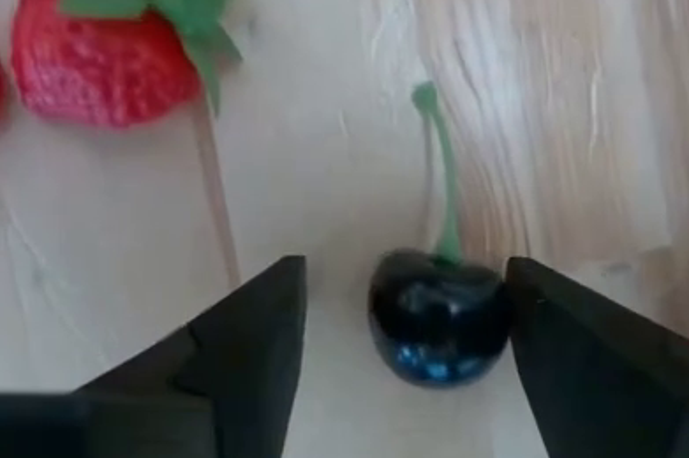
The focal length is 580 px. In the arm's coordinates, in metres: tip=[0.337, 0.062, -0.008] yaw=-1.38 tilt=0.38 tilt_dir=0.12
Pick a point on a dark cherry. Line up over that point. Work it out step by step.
Dark cherry: at (439, 317)
Going straight down, the gripper lands at: (409, 280)
Gap right in the image: about 0.004 m
Gap up in the image: about -0.005 m
Image right, in the arm's axes = (cos(yaw), sin(yaw)) = (cos(-1.38), sin(-1.38)) = (0.190, -0.982)
Image up, in the arm's axes = (-sin(yaw), cos(yaw)) = (0.982, 0.190)
Move = gap right * image right + gap up * image up = 0.004 * (0.190, -0.982) + (-0.005) * (0.982, 0.190) = (-0.004, -0.005) m
New position = tip + move = (0.337, 0.062) + (-0.004, -0.005) = (0.333, 0.057) m
Length of the move = sqrt((-0.004)^2 + (-0.005)^2) = 0.006 m
Lined up before moving (within 0.02 m)? 0.006 < 0.02, so yes
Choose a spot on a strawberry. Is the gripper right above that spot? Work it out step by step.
Strawberry: at (117, 30)
Going straight down, the gripper lands at: (409, 280)
Gap right in the image: about -0.046 m
Gap up in the image: about 0.040 m
Image right, in the arm's axes = (cos(yaw), sin(yaw)) = (cos(-1.38), sin(-1.38)) = (0.190, -0.982)
Image up, in the arm's axes = (-sin(yaw), cos(yaw)) = (0.982, 0.190)
Move = gap right * image right + gap up * image up = -0.046 * (0.190, -0.982) + 0.040 * (0.982, 0.190) = (0.031, 0.053) m
New position = tip + move = (0.337, 0.062) + (0.031, 0.053) = (0.368, 0.115) m
Length of the move = sqrt(0.031^2 + 0.053^2) = 0.061 m
Lined up (within 0.02 m)? 0.061 >= 0.02, so no
